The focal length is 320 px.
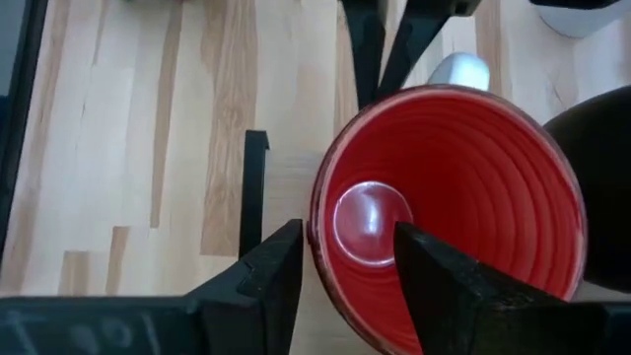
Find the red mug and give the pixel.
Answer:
(454,213)

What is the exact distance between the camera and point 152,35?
34.3 cm

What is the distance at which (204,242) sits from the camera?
31.6 cm

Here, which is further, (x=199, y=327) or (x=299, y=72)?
(x=299, y=72)

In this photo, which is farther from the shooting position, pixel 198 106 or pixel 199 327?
pixel 198 106

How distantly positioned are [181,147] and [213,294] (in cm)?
29.4

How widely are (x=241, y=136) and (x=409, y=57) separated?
0.756 ft

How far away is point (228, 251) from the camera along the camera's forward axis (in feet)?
1.050

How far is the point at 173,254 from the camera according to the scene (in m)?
0.310

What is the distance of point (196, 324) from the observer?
3.6cm

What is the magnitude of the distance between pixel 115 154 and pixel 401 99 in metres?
0.308

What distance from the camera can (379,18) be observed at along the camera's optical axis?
0.490 ft

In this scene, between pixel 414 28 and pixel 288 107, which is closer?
pixel 414 28

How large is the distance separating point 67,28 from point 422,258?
42.2 centimetres

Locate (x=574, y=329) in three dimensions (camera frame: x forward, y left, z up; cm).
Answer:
(3.8, -3.1, -1.8)

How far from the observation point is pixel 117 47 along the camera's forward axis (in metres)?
0.337

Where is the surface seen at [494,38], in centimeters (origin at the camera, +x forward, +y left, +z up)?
(37.7, -21.2, 16.4)

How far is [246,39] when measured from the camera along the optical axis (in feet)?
1.138
